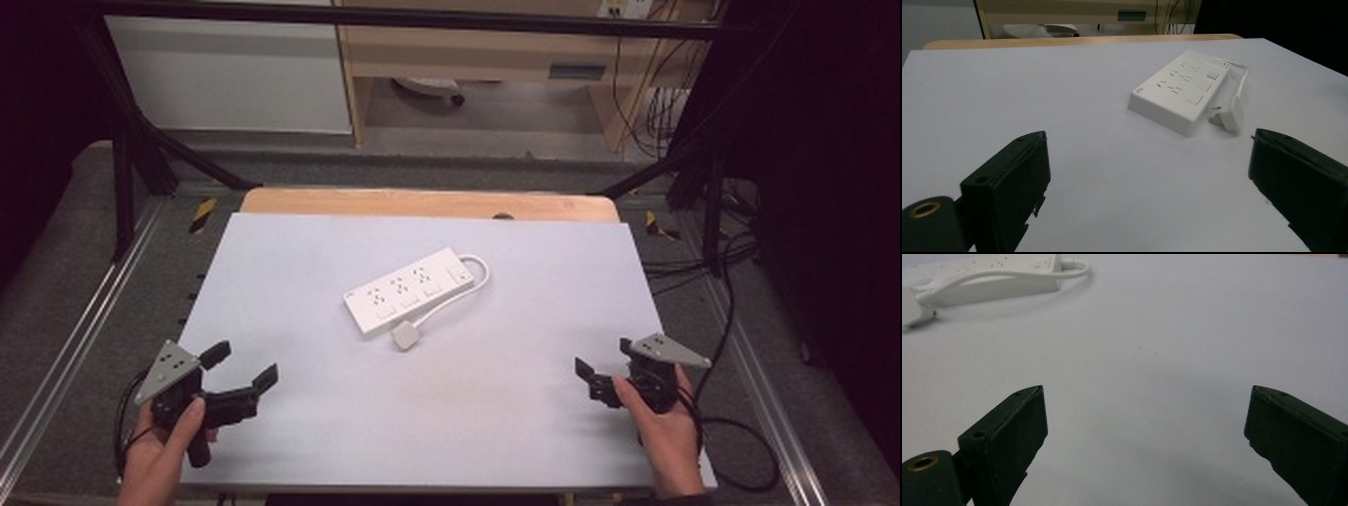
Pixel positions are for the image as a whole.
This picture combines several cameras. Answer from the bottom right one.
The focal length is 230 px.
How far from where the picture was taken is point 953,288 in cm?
26.8

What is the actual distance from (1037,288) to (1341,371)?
1.003 ft

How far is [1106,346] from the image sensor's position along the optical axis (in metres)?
0.203

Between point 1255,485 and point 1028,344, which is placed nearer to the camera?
point 1255,485

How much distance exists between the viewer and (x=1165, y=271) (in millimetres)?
293

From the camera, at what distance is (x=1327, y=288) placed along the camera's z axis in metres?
0.234

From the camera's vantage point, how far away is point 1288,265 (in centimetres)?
27.3

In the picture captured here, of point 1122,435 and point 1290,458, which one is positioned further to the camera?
point 1122,435

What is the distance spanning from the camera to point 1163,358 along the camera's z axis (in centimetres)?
18.6

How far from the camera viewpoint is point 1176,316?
8.83 inches

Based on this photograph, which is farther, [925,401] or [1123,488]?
[925,401]

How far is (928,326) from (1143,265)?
27.0 cm

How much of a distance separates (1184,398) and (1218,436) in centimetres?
3.3

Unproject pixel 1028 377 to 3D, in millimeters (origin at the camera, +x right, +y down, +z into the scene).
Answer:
(-79, -2, 186)

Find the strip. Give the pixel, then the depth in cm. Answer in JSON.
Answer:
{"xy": [986, 277], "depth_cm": 26.9}

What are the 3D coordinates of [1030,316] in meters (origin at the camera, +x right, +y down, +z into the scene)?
(-0.103, -0.069, 0.249)

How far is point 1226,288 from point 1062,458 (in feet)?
0.784

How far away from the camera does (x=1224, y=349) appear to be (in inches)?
7.38
